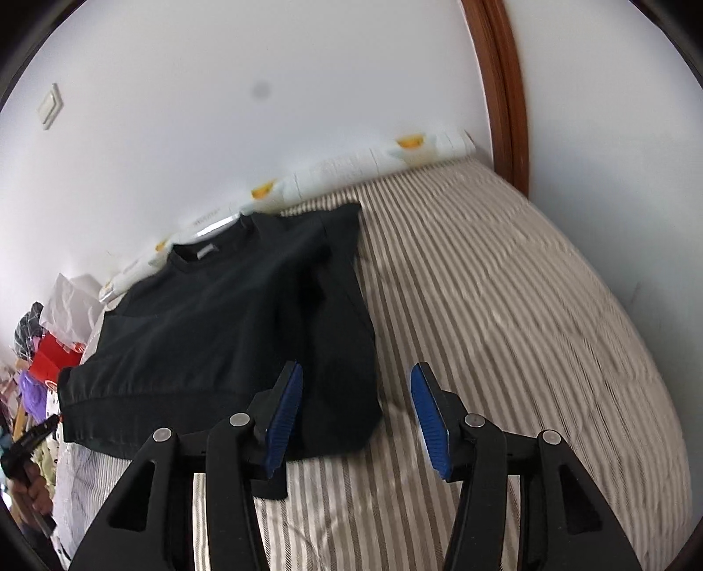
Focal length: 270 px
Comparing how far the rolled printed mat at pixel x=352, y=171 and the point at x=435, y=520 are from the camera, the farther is the rolled printed mat at pixel x=352, y=171.
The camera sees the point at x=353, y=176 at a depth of 36.8 centimeters.
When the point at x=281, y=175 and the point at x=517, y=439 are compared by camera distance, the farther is the point at x=281, y=175.
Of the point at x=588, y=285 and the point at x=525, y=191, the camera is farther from the point at x=525, y=191.
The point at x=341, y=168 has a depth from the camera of 37.1 centimeters.
